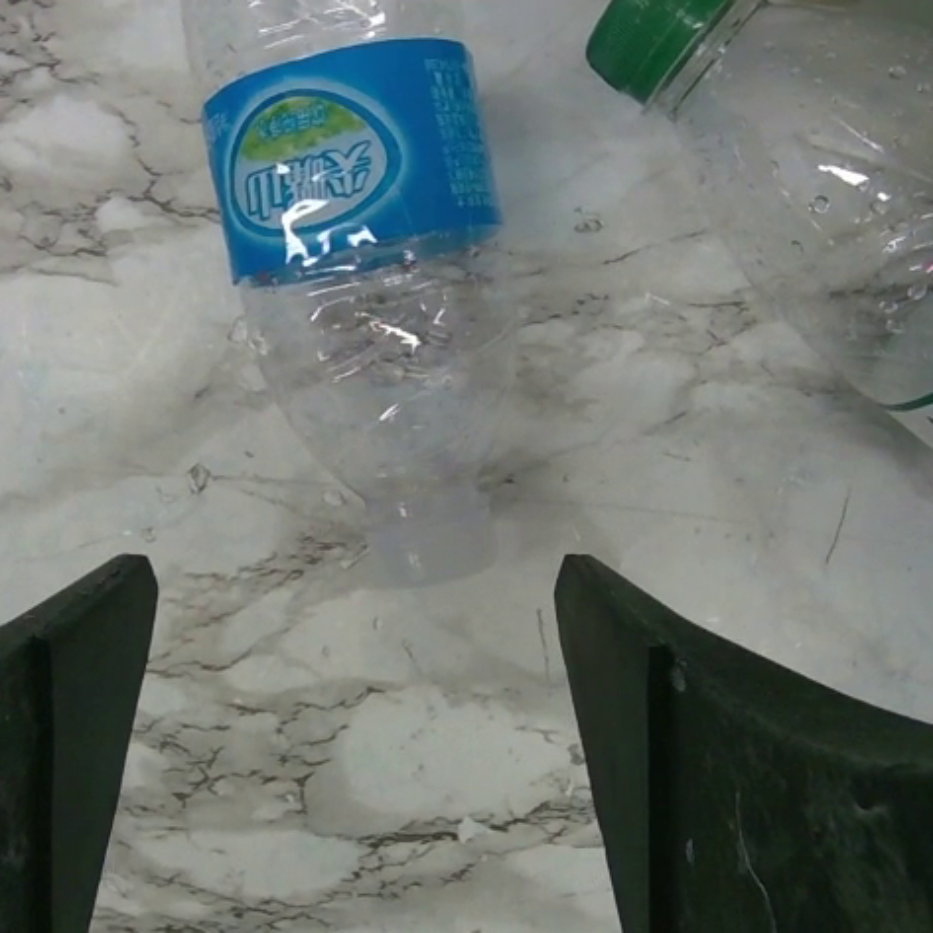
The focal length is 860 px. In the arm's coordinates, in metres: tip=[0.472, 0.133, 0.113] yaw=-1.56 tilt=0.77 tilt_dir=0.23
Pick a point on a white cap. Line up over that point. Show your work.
White cap: at (432, 537)
Going straight down, the gripper lands at: (417, 501)
Gap right in the image ≈ 0.003 m
Gap up in the image ≈ -0.011 m
Image right, in the arm's axes = (cos(yaw), sin(yaw)) = (cos(-1.56), sin(-1.56)) = (0.011, -1.000)
Image up, in the arm's axes = (-sin(yaw), cos(yaw)) = (1.000, 0.011)
Move = gap right · image right + gap up · image up = 0.003 · (0.011, -1.000) + (-0.011) · (1.000, 0.011) = (-0.011, -0.003) m
Target = tip + move = (0.472, 0.133) + (-0.011, -0.003) = (0.461, 0.130) m
Length of the move = √((-0.011)² + (-0.003)²) = 0.011 m
Already lined up (within 0.02 m)? 0.011 < 0.02, so yes
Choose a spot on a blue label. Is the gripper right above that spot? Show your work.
Blue label: at (350, 164)
Going straight down, the gripper lands at: (417, 501)
Gap right in the image ≈ -0.007 m
Gap up in the image ≈ 0.075 m
Image right, in the arm's axes = (cos(yaw), sin(yaw)) = (cos(-1.56), sin(-1.56)) = (0.011, -1.000)
Image up, in the arm's axes = (-sin(yaw), cos(yaw)) = (1.000, 0.011)
Move = gap right · image right + gap up · image up = -0.007 · (0.011, -1.000) + 0.075 · (1.000, 0.011) = (0.075, 0.008) m
Target = tip + move = (0.472, 0.133) + (0.075, 0.008) = (0.547, 0.141) m
Length of the move = √(0.075² + 0.008²) = 0.075 m
Lined up (within 0.02 m)? 0.075 ≥ 0.02, so no
